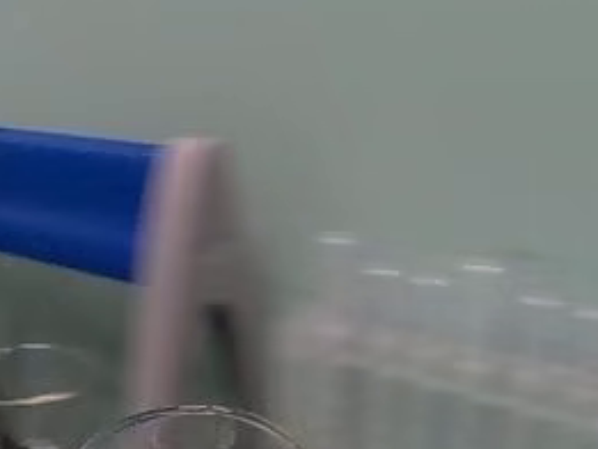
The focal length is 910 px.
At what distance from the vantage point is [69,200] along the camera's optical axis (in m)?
0.455

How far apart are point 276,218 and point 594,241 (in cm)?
16.8

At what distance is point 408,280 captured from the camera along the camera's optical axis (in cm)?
41.0

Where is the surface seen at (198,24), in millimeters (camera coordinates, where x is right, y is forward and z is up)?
(-57, 507, 112)

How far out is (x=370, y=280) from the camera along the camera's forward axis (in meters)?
0.422

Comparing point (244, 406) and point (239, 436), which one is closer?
point (239, 436)

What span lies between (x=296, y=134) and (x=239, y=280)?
3.50 inches

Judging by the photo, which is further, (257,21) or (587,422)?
(257,21)

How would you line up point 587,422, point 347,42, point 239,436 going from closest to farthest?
point 239,436 < point 587,422 < point 347,42

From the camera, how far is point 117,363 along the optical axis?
0.608 m

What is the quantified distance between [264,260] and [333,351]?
4.29 inches

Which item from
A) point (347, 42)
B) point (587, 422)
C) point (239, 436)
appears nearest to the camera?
point (239, 436)

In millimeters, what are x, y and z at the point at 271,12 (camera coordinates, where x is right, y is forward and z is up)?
(-15, 481, 111)

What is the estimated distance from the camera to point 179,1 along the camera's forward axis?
511 millimetres

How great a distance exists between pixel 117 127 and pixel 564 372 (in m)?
0.302

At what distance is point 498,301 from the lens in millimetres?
392

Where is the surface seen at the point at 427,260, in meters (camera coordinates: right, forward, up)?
(0.062, 0.465, -0.018)

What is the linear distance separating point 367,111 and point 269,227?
3.62 inches

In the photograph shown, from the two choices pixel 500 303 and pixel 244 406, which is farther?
pixel 244 406

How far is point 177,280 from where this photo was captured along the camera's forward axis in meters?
0.411

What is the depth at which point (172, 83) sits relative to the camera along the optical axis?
527 mm

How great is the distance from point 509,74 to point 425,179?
0.211 ft

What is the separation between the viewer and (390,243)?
47.4 centimetres
